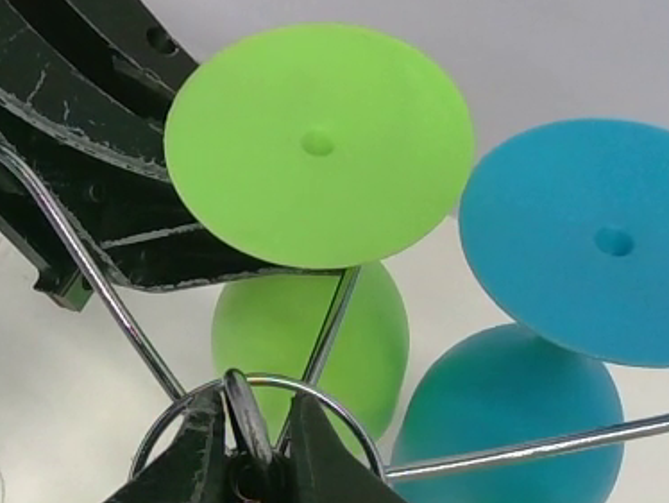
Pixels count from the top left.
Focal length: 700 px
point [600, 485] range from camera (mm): 230
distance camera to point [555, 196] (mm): 180
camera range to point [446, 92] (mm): 182
